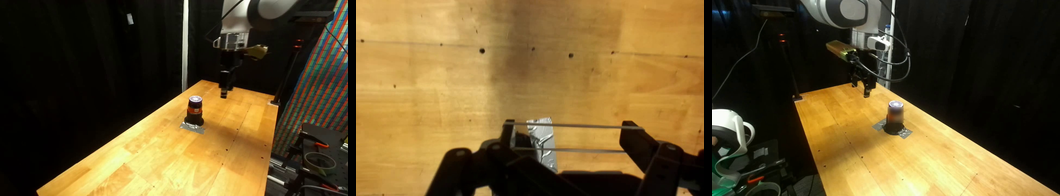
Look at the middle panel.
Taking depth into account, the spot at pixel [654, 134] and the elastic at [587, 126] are 14.7 cm apart.
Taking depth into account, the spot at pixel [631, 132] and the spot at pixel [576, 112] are 24.9 cm apart.
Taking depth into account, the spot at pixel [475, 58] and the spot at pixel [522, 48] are 8.5 cm apart.
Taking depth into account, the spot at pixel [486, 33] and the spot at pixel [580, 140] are 27.5 cm apart.
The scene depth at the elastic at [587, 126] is 39.5 cm.
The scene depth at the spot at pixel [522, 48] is 35.1 cm.
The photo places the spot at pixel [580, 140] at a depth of 41.1 cm.
